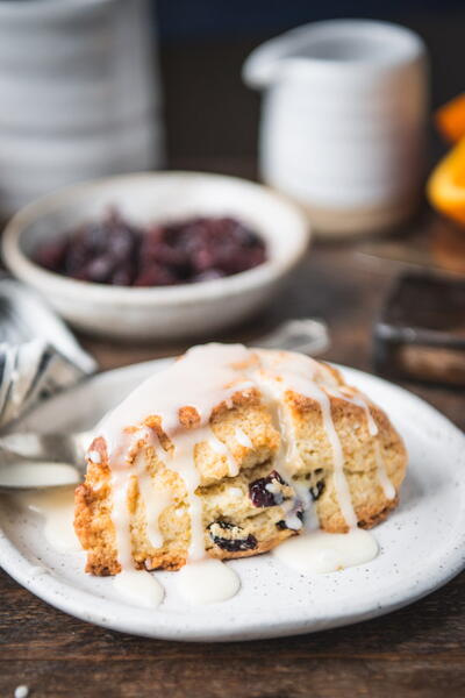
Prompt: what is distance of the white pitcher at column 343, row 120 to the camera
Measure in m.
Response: ~0.635 m.

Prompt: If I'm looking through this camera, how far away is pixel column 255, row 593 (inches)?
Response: ~16.4 in.

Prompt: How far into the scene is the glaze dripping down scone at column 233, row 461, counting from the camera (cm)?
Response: ~42.9 cm.

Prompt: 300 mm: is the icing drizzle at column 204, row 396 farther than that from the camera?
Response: Yes.

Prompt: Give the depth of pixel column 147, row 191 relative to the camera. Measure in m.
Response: ~0.640 m.

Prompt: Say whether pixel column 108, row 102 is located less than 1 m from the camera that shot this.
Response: Yes.

